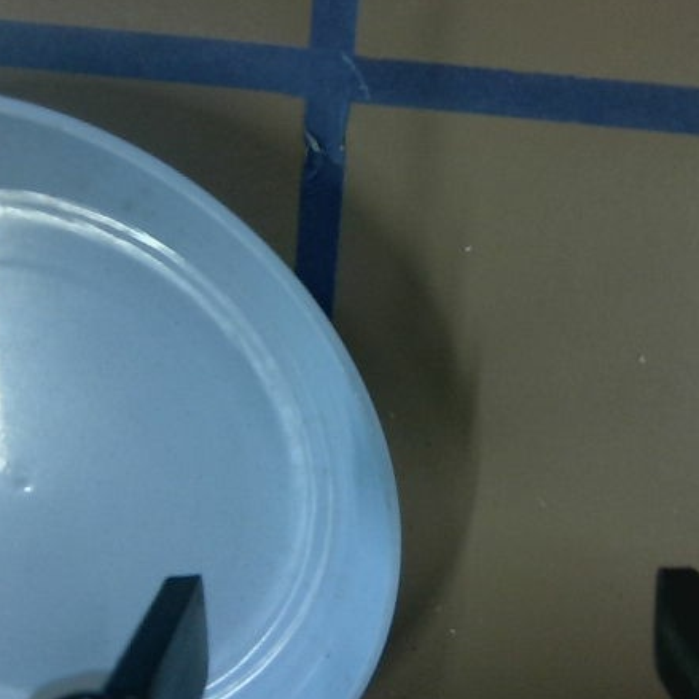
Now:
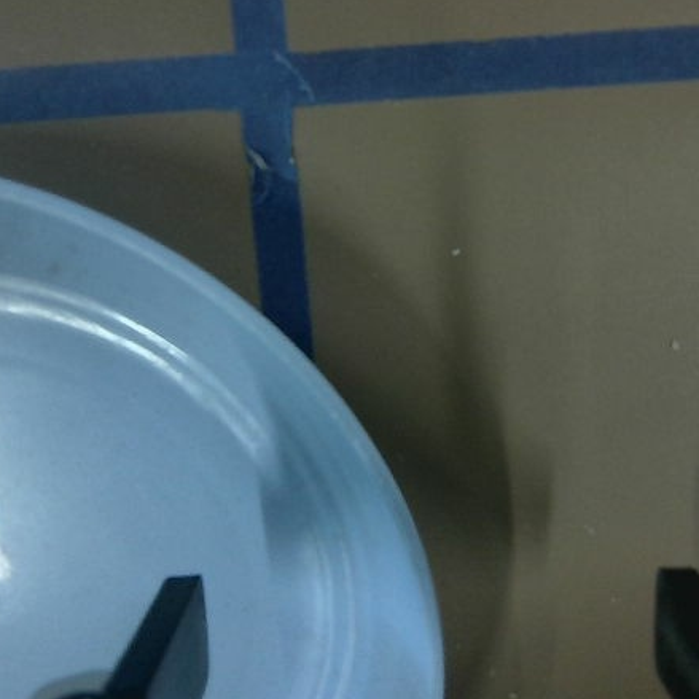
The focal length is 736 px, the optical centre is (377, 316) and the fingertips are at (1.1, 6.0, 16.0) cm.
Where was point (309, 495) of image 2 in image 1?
[309, 433]
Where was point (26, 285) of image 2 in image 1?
[100, 216]
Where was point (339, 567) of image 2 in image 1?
[325, 497]
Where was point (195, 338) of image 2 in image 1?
[235, 285]
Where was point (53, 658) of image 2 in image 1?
[71, 530]
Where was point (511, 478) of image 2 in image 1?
[482, 448]
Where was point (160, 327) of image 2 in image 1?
[207, 270]
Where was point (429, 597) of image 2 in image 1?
[395, 535]
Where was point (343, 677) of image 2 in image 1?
[311, 589]
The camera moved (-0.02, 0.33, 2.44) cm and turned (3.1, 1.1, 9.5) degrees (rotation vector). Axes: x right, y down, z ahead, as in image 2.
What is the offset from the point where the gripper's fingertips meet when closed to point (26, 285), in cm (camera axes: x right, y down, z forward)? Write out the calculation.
In image 1: (100, 216)
Lens distortion: small
Without the rotation = (100, 216) rotated by (-3.1, -1.1, -9.5) degrees = (76, 304)
Disparity in x = 76 − 26 = 50 px
Pixels from centre = 76 − 377 = -301 px
Depth = (focal length × move right − pixels from centre × move ahead) / disparity = (736 × (-0.02) − (-301) × 2.44) / 50 = (-14.72 − (-734.44)) / 50 = 719.72 / 50 = 14.4 cm
Right of the camera = (x − centre x) × depth / focal length = (26 − 377) × 14.4 / 736 = -6.9 cm
Down from the camera = (y − centre y) × depth / focal length = (285 − 316) × 14.4 / 736 = -0.6 cm
From the fingertips = (right, down, depth) − fingertips = (-6.9, -0.6, 14.4) − (1.1, 6.0, 16.0) = (-8.0, -6.6, -1.6) cm
Between the fingers? no
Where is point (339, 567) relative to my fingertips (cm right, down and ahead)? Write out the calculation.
In image 1: (325, 497)
Lens distortion: small
Without the rotation = (325, 497) rotated by (-3.1, -1.1, -9.5) degrees = (344, 547)
Disparity in y = 547 − 567 = -20 px
Pixels from centre = 547 − 316 = 231 px
Depth = (focal length × move down − pixels from centre × move ahead) / disparity = (736 × 0.33 − 231 × 2.44) / (-20) = (242.88 − 563.64) / (-20) = -320.76 / (-20) = 16.0 cm
Right of the camera = (x − centre x) × depth / focal length = (339 − 377) × 16.0 / 736 = -0.8 cm
Down from the camera = (y − centre y) × depth / focal length = (567 − 316) × 16.0 / 736 = 5.5 cm
From the fingertips = (right, down, depth) − fingertips = (-0.8, 5.5, 16.0) − (1.1, 6.0, 16.0) = (-1.9, -0.5, 0.0) cm
Between the fingers? yes
